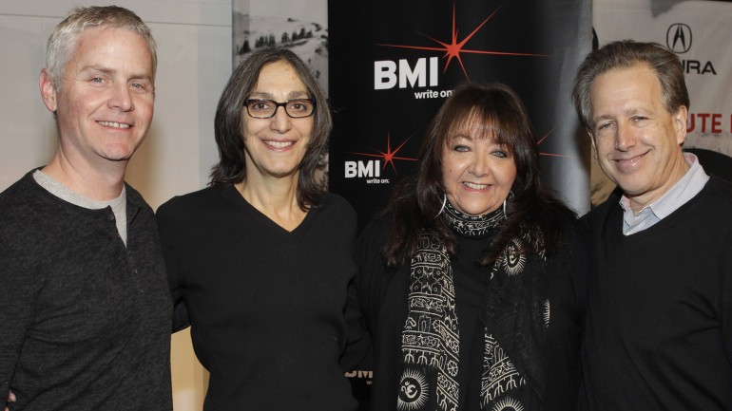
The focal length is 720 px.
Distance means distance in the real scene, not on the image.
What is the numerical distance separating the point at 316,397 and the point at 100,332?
2.35 ft

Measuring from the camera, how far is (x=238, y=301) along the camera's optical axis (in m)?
2.24

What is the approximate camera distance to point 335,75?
12.3ft

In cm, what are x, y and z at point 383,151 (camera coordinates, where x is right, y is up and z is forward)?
(9, 28, 369)

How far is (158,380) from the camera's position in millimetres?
2020

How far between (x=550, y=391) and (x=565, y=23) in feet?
5.97

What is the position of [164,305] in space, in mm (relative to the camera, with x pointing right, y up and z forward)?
(-583, -289, 2086)

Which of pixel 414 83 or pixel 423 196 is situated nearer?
pixel 423 196

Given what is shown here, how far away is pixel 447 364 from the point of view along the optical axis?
2.42 metres

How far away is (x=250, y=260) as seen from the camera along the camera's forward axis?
7.52ft

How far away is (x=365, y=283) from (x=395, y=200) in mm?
355

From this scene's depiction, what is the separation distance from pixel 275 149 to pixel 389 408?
3.24 ft

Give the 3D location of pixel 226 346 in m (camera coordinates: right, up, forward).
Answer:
(-0.43, -0.44, 2.23)

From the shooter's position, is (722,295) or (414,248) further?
(414,248)

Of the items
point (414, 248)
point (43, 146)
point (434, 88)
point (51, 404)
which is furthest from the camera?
point (43, 146)

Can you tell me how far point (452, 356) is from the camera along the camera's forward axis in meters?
2.43

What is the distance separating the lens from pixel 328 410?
2.26m

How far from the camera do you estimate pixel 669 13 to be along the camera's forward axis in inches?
201

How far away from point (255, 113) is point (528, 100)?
5.20 ft

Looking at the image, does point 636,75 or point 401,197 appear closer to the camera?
point 636,75

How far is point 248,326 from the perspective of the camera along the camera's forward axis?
2244 millimetres

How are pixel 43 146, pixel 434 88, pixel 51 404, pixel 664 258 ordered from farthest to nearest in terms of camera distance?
1. pixel 43 146
2. pixel 434 88
3. pixel 664 258
4. pixel 51 404

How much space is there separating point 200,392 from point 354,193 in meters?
1.93
